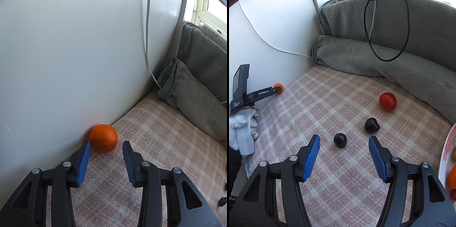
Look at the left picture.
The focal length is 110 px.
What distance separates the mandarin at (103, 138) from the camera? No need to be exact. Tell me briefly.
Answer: Approximately 11 cm.
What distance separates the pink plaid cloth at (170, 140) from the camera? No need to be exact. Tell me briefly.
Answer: Approximately 15 cm.
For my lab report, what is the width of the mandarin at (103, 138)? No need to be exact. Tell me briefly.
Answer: Something like 4 cm.
